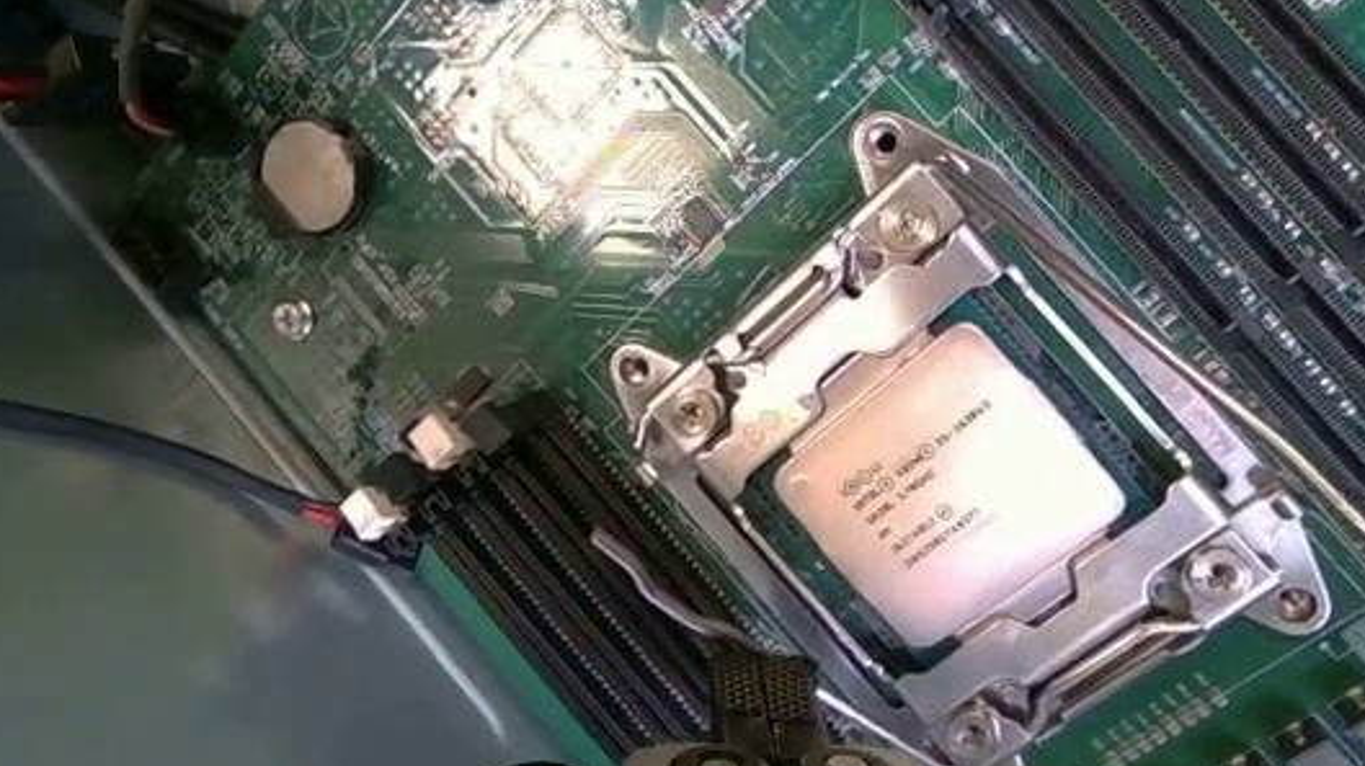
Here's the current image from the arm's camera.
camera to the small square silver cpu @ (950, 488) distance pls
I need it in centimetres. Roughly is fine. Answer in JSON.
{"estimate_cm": 16}

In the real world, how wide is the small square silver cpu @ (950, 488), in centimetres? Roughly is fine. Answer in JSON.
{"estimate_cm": 4}

